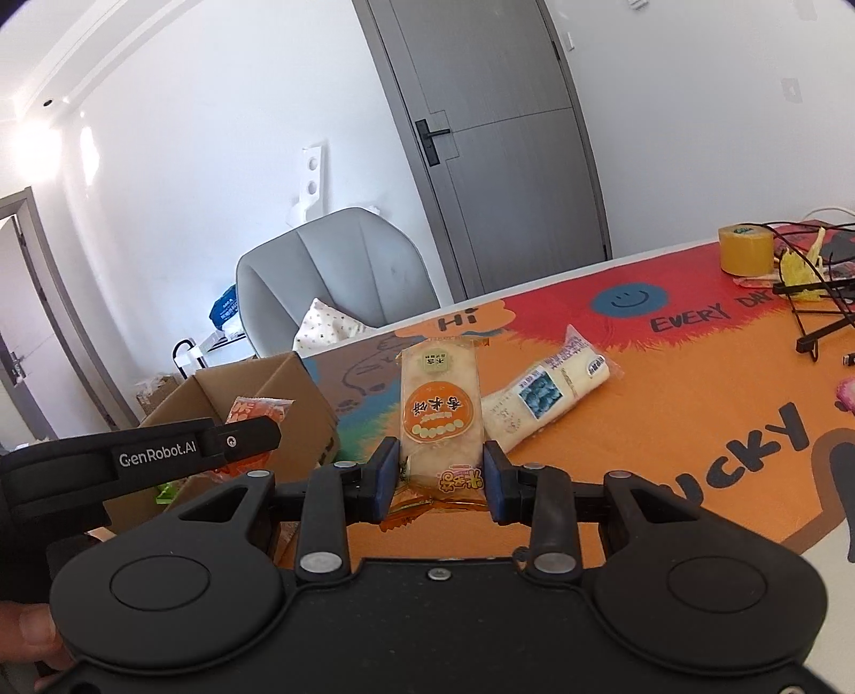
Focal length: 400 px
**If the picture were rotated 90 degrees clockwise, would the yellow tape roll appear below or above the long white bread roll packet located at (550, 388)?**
below

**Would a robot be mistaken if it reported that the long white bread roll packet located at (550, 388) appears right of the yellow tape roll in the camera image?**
yes

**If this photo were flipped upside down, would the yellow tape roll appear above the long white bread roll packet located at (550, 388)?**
no

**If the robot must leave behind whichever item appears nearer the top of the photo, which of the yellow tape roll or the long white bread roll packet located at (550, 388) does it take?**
the long white bread roll packet

